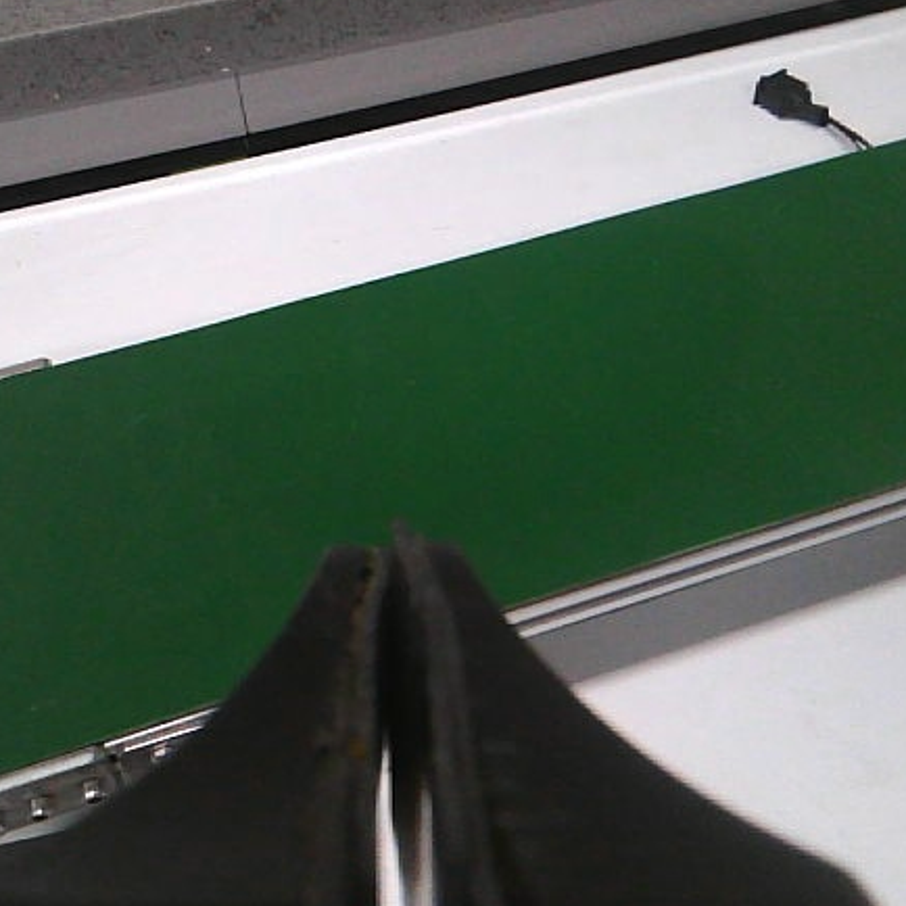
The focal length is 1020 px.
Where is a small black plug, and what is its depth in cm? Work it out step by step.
Pixel: (783, 94)
Endpoints: (758, 80), (829, 120)
Size in pixels = √((829 - 758)² + (120 - 80)²) = 81 px
True size ≈ 4.3 cm
Distance = focal length · true size / size in pixels = 1020 · 4.3 / 81 = 54.1 cm
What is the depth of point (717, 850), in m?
0.06
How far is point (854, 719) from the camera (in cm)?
35.1
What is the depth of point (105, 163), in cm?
55.3
